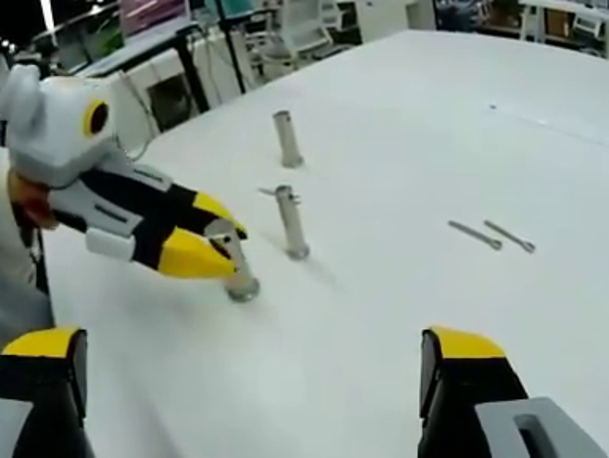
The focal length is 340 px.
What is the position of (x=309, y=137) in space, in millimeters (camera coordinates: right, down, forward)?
(8, -123, 444)

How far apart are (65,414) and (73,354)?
0.030 m

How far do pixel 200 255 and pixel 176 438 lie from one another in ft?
0.388

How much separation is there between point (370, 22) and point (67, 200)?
3.514 metres

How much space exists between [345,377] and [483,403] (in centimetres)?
9.9

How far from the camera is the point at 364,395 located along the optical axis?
17.7 centimetres

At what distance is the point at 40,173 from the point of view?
0.528 ft

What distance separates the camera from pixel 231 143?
0.476m

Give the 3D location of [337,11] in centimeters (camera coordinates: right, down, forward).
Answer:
(45.2, -228.2, 306.3)

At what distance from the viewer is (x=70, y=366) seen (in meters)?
0.103

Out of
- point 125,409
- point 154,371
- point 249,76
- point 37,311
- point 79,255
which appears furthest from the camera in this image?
point 249,76

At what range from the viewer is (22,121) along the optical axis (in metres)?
0.140

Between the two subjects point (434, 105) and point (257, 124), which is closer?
point (434, 105)

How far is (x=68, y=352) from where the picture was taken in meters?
0.110

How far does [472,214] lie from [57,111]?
0.324 m

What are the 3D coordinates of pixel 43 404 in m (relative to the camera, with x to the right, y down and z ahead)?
(-0.085, 0.066, 0.079)

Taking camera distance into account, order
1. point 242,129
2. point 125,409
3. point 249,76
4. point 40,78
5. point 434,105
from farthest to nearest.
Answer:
point 249,76 → point 242,129 → point 434,105 → point 125,409 → point 40,78

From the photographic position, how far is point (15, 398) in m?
0.074

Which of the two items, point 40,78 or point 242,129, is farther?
point 242,129

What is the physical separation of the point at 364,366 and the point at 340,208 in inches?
6.28

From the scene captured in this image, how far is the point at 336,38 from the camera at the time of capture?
11.068 ft

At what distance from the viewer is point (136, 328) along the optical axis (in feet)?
0.771

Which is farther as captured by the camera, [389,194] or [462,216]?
[389,194]
